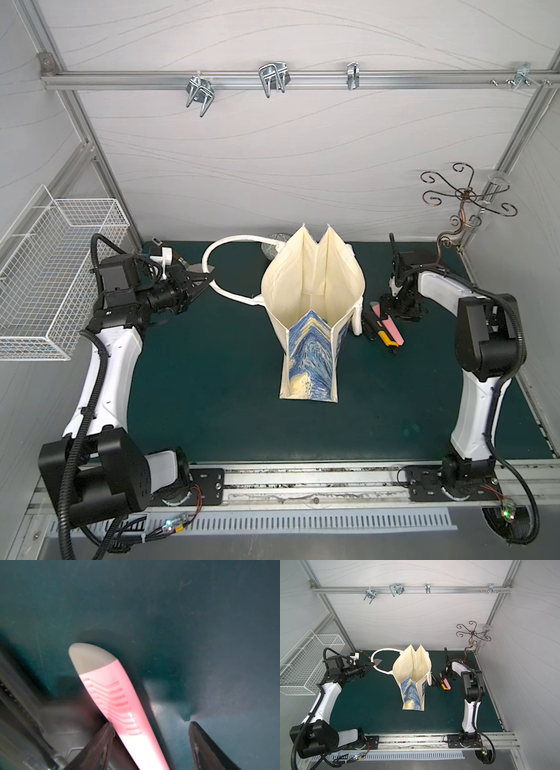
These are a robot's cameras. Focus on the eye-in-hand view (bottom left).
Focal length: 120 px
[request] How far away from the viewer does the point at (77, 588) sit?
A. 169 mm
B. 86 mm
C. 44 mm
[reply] B.
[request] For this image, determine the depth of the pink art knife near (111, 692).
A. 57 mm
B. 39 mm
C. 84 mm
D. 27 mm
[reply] C.
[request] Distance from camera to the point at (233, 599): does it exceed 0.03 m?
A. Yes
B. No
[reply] A.
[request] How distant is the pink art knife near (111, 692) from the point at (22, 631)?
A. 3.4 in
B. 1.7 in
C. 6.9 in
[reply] A.
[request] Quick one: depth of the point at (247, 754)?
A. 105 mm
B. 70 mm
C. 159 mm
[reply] A.
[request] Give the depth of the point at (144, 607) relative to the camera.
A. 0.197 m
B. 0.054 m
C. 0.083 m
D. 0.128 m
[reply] C.
